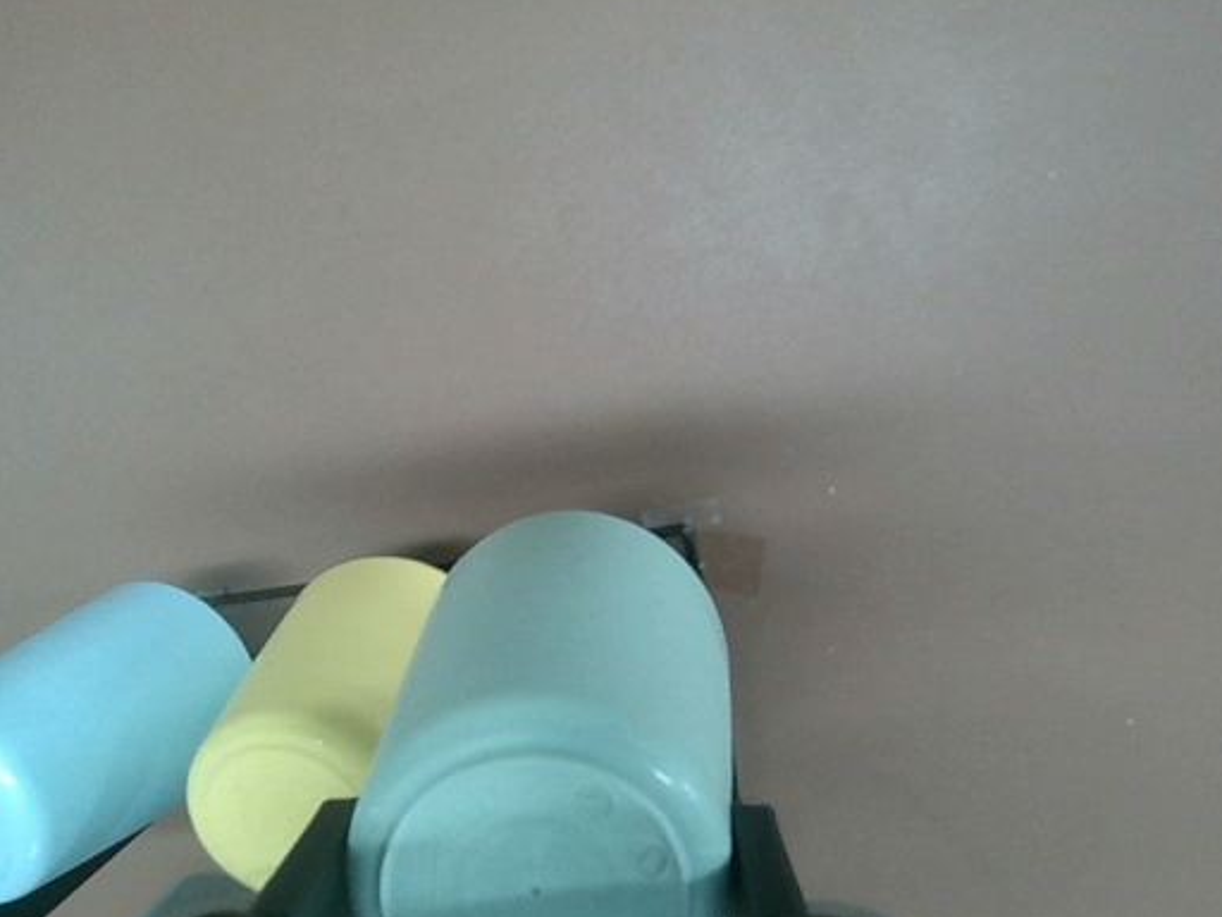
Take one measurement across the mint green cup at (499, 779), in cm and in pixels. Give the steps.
Physical size ≈ 5.4 cm
Edge pixels: (368, 779), (731, 779)
Apparent size = 731 − 368 = 363 px
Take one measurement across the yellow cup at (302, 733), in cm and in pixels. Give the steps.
Physical size ≈ 10.0 cm
Edge pixels: (220, 866), (410, 560)
Apparent size = √((410 − 220)² + (866 − 560)²) = 360 px
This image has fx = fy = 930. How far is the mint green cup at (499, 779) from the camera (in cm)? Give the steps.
Distance from the camera = focal length × physical size ÷ apparent size = 930 × 5.4 ÷ 363 = 13.8 cm
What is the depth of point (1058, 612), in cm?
35.8
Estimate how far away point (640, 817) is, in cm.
12.9
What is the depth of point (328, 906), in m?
0.133
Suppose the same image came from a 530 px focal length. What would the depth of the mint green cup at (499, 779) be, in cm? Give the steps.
Distance from the camera = focal length × physical size ÷ apparent size = 530 × 5.4 ÷ 363 = 7.9 cm
